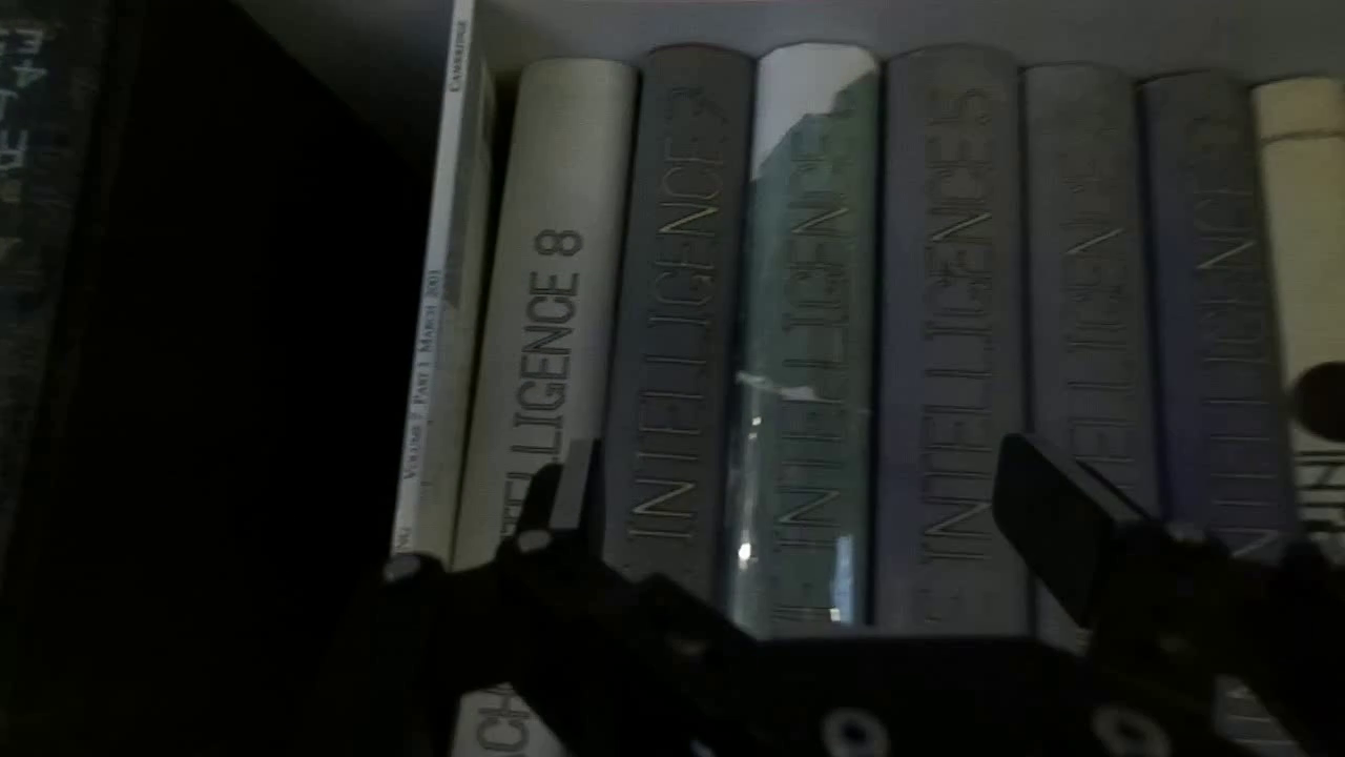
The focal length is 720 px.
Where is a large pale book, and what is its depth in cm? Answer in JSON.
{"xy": [805, 374], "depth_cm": 21.0}
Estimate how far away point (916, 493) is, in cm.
20.4
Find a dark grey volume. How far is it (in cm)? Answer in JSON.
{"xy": [950, 579], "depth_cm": 19.9}
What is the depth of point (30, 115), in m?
0.174
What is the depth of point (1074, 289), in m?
0.215
